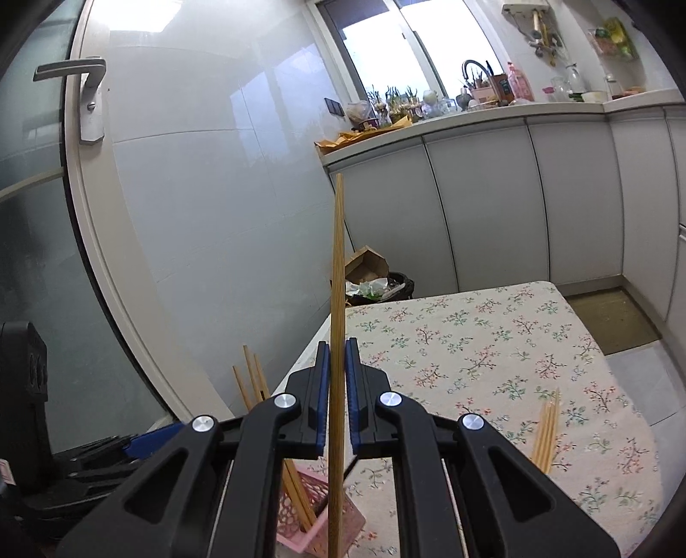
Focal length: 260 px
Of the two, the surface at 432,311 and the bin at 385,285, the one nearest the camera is the surface at 432,311.
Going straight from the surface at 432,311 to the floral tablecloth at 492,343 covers 17.7 centimeters.
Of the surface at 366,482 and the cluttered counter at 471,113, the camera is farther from the cluttered counter at 471,113.
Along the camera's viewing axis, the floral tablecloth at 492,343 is 40.1 centimeters out.
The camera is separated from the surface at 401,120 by 101.3 centimeters.
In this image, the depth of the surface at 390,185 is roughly 92.9 centimeters.
